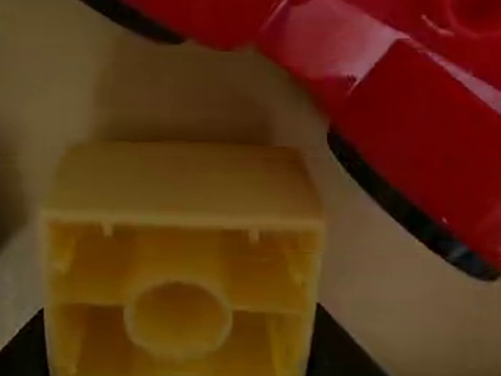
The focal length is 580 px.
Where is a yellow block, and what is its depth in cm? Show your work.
Pixel: (177, 345)
Endpoints: (44, 301), (316, 301)
Apparent size = 316 − 44 = 272 px
Actual size ≈ 3.2 cm
Distance = focal length × actual size ÷ apparent size = 580 × 3.2 ÷ 272 = 6.8 cm
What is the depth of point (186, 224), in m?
0.065
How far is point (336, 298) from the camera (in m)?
0.096
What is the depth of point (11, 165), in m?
0.088
